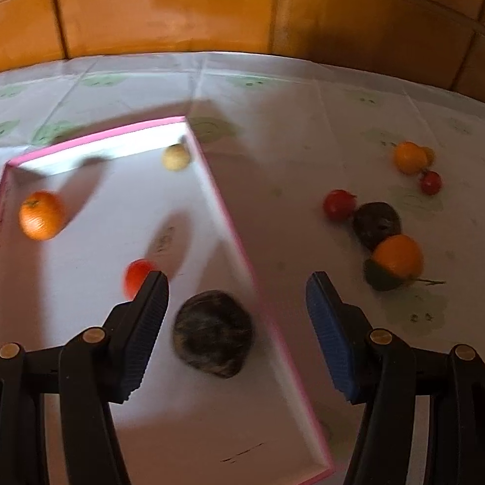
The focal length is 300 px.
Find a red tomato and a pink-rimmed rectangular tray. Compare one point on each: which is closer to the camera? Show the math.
Red tomato: pixel (340, 203), depth ≈ 23.5 cm
Pink-rimmed rectangular tray: pixel (193, 431), depth ≈ 13.4 cm
Compare the depths: 13.4 < 23.5
Closer: pink-rimmed rectangular tray
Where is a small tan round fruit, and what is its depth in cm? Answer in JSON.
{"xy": [177, 156], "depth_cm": 25.1}
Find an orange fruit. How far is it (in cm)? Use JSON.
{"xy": [42, 216], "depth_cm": 18.9}
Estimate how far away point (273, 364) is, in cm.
16.3
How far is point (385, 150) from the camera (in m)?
0.319
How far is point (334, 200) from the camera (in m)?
0.237
